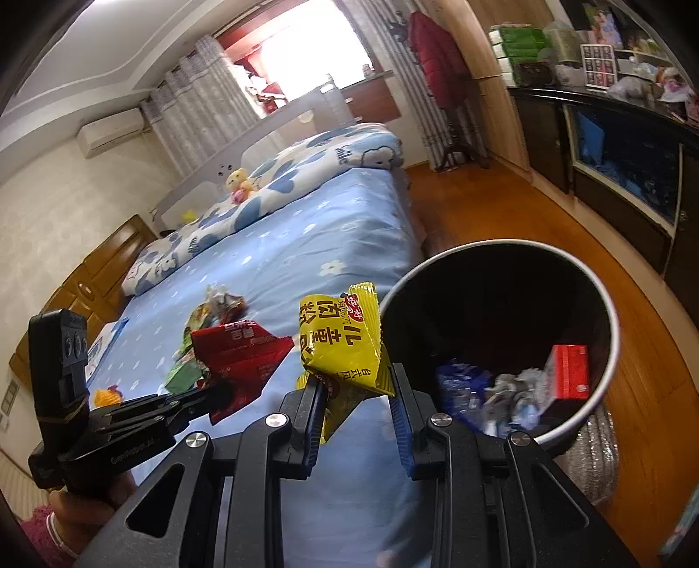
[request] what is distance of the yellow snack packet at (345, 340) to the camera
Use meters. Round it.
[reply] 0.10
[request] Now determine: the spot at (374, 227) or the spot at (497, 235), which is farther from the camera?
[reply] spot at (497, 235)
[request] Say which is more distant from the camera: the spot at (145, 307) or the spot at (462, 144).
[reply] spot at (462, 144)
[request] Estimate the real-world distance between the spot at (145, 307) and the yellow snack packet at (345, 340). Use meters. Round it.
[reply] 1.50
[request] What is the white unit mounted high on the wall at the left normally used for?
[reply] It is an air conditioner, used to cool or heat the air in a room.
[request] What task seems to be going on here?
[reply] Putting wrappers into a bin
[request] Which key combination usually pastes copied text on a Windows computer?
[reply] Ctrl + V
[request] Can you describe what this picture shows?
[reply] A gripper holds a yellow packet beside a round dark container in a bedroom, with another hand-held gripper holding a red packet over a blue bed.
